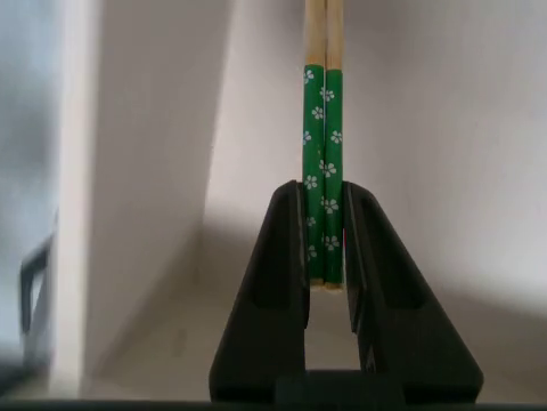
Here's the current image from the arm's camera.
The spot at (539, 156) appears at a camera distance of 0.24 meters.
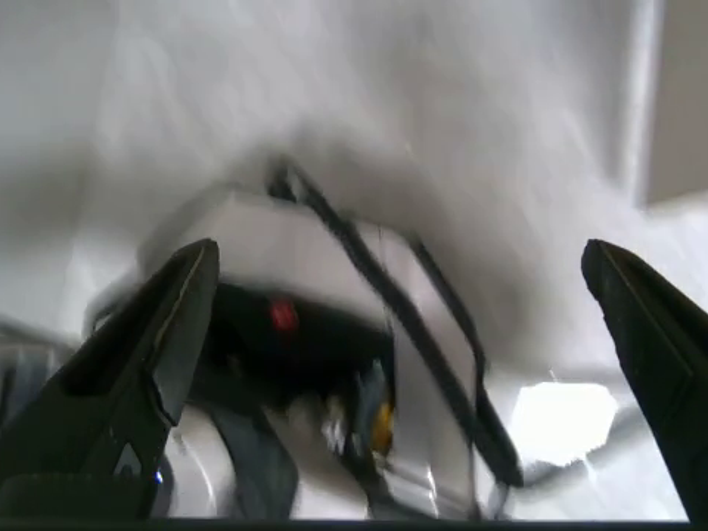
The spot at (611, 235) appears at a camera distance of 0.65 meters.
